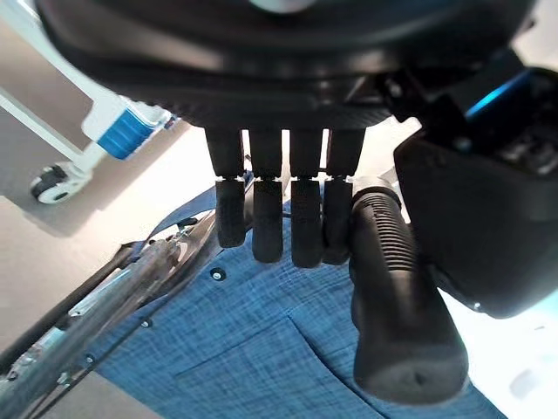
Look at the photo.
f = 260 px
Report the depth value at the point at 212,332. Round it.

29 centimeters

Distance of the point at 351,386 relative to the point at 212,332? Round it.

18 centimeters

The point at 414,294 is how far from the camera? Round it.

7 centimeters

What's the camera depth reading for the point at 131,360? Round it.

35 centimeters

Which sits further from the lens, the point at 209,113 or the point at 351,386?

The point at 351,386

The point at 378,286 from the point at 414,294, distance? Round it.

1 centimeter

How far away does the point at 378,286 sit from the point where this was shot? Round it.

7 centimeters

